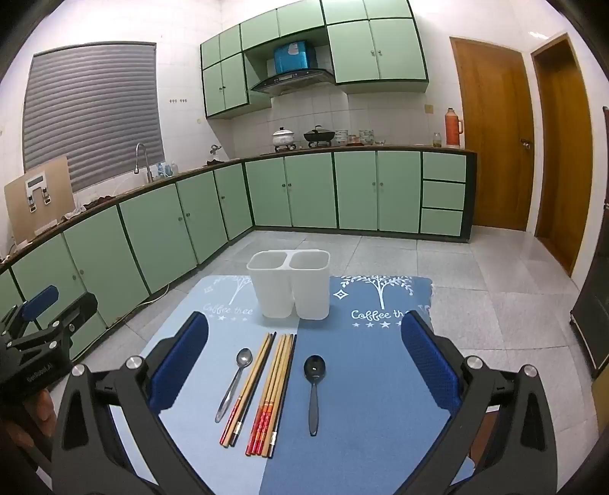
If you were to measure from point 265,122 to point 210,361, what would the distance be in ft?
8.957

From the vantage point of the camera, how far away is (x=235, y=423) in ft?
0.829

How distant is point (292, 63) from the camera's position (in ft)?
5.783

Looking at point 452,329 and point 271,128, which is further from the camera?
point 271,128

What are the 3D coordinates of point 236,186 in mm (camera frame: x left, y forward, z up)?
(678, 2183, 620)

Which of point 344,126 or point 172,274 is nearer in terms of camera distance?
point 172,274

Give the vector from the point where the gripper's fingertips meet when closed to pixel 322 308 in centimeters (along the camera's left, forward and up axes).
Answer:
(-3.3, 31.5, -7.9)

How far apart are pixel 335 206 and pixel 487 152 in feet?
5.626

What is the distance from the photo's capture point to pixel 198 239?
1.765 metres

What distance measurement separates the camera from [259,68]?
2.005m

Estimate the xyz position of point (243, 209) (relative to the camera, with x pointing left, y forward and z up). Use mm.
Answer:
(635, 2309, 404)

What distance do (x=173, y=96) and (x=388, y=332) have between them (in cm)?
270.7

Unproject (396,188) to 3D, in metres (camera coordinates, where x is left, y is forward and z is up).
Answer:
(-0.741, 1.752, 0.491)

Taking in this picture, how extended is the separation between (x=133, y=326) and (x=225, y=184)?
4.759ft

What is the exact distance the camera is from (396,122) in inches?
76.33

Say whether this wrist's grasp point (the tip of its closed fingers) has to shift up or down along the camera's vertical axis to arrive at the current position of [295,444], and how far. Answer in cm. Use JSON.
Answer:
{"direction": "down", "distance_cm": 22.0}

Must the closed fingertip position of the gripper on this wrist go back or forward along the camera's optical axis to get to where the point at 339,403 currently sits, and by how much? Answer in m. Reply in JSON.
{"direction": "forward", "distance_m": 0.152}

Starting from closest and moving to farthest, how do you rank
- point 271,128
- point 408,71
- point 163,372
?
1. point 163,372
2. point 408,71
3. point 271,128

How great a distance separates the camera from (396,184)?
5.691 feet

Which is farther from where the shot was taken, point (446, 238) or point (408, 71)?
point (446, 238)

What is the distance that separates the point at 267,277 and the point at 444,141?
2054mm

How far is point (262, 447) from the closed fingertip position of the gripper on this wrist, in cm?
24.8

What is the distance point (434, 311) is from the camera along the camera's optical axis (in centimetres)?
108.9

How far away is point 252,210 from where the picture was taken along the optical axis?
244.2 cm

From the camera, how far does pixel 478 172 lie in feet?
5.909

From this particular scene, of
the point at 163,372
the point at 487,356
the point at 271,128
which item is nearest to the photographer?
the point at 163,372

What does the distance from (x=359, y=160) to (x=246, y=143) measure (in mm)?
1614
